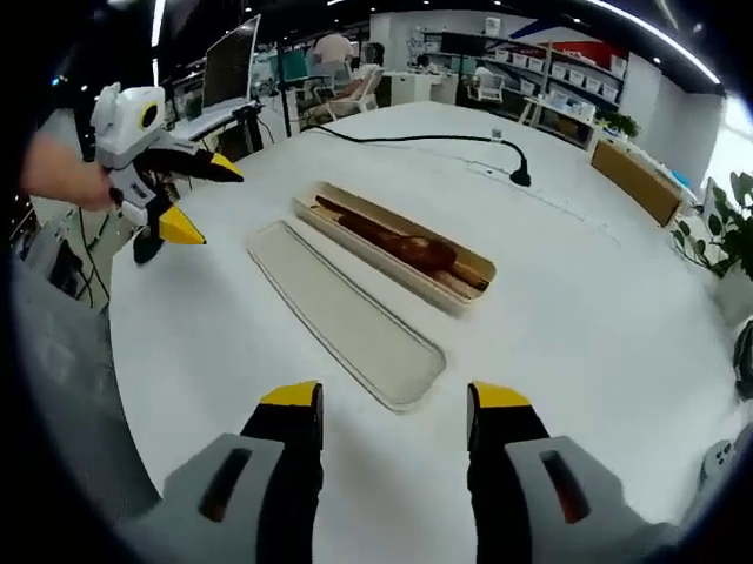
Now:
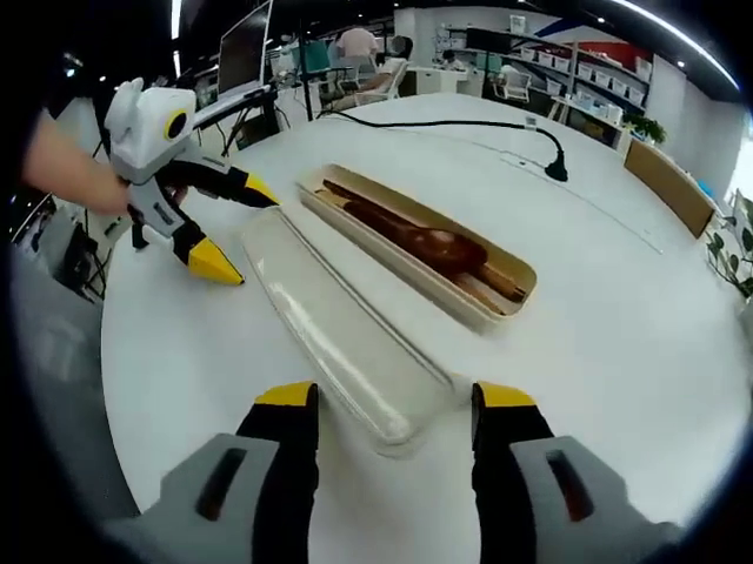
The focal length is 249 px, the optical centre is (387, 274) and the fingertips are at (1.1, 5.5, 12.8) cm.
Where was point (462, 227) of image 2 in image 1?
[436, 234]
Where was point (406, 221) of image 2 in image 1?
[389, 230]
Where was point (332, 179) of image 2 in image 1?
[324, 195]
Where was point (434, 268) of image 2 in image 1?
[415, 267]
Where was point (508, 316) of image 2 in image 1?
[473, 300]
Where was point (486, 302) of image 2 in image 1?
[456, 290]
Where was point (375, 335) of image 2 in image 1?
[377, 318]
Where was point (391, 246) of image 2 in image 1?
[378, 250]
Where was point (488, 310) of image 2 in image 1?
[458, 297]
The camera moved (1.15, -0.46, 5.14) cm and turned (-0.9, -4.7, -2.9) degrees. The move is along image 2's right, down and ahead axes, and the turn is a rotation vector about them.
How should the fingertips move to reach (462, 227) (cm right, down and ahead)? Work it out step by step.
In image 1: (436, 234)
Lens distortion: small
Corrected for the turn = (436, 234) rotated by (0.9, 4.7, 2.9) degrees = (460, 232)
Shift in y = 232 - 227 = 5 px, too small to triangulate
Depth by eye ~ 17.7 cm
Right of the camera ~ 5.6 cm
Down from the camera ~ -3.5 cm
From the fingertips = (right, down, depth) - fingertips = (5.6, -3.5, 17.7) - (1.1, 5.5, 12.8) = (4.5, -9.0, 4.9) cm
Between the fingers? no
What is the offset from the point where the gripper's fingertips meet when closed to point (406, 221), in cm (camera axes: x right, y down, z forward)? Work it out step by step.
In image 1: (389, 230)
Lens distortion: small
Corrected for the turn = (389, 230) rotated by (0.9, 4.7, 2.9) degrees = (412, 226)
Shift in x = 412 - 406 = 6 px, too small to triangulate
Depth by eye ~ 20.3 cm
Right of the camera = (x - centre x) * depth / focal length = (406 - 387) * 20.3 / 249 = 1.5 cm
Down from the camera = (y - centre y) * depth / focal length = (221 - 274) * 20.3 / 249 = -4.3 cm
From the fingertips = (right, down, depth) - fingertips = (1.5, -4.3, 20.3) - (1.1, 5.5, 12.8) = (0.4, -9.8, 7.5) cm
Between the fingers? no
